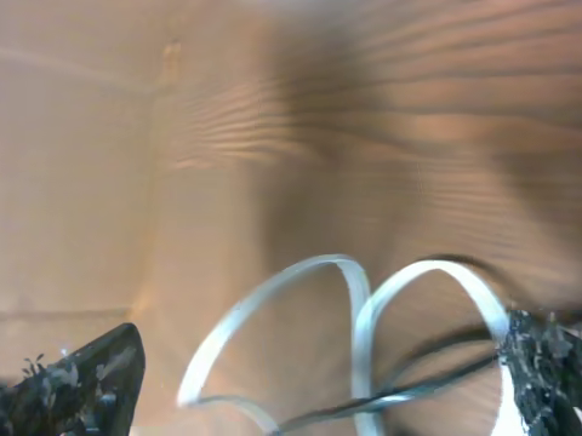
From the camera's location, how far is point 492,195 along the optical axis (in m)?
0.146

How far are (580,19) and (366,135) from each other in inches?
4.21

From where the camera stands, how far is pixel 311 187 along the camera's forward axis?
25.8 cm

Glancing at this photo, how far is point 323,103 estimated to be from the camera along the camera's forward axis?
25.4 cm

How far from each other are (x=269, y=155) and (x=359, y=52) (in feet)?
0.378

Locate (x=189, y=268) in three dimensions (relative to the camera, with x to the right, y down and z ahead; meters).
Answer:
(-0.118, 0.059, 0.471)

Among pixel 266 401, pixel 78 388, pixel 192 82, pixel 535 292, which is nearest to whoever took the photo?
pixel 78 388

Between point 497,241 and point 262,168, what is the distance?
21.2 cm

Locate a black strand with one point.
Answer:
(451,376)

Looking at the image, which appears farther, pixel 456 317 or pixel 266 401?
pixel 266 401

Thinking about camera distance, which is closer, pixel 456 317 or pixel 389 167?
pixel 456 317

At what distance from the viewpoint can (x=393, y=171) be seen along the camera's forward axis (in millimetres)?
193

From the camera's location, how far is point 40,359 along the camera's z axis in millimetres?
645

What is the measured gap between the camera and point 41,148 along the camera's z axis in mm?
604

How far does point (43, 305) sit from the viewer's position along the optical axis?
637mm

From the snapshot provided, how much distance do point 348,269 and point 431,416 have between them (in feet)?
0.270

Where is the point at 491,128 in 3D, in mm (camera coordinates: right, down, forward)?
(78, -35, 148)

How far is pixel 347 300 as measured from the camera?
0.706ft
